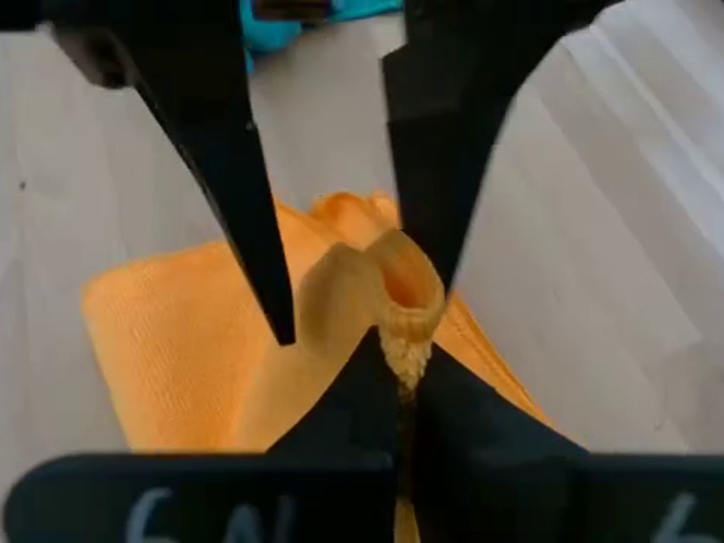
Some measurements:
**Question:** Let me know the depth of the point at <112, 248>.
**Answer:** Approx. 244 millimetres.

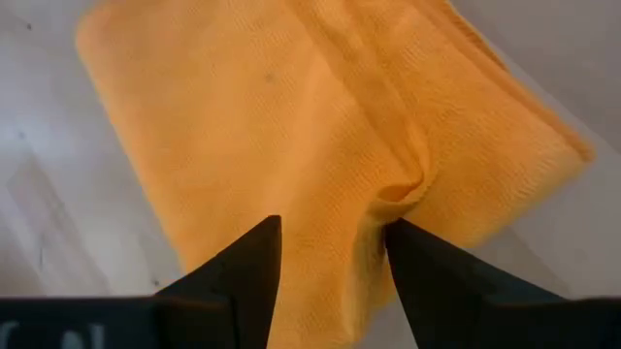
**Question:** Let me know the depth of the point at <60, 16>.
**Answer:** Approx. 210 millimetres.

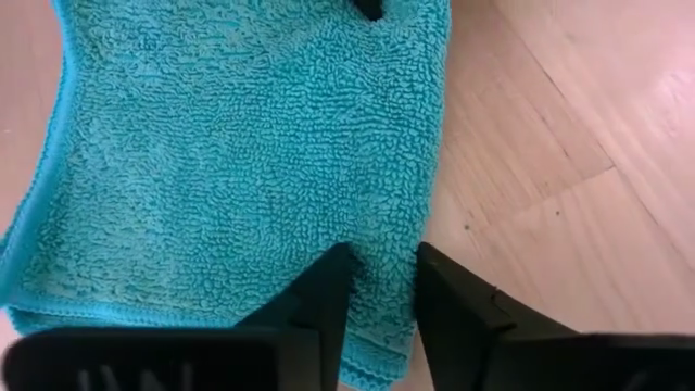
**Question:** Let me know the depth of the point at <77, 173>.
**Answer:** Approx. 131 millimetres.

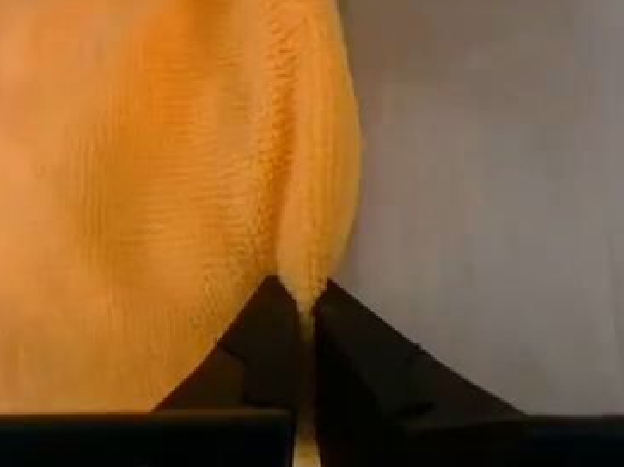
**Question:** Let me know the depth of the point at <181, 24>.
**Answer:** Approx. 123 millimetres.

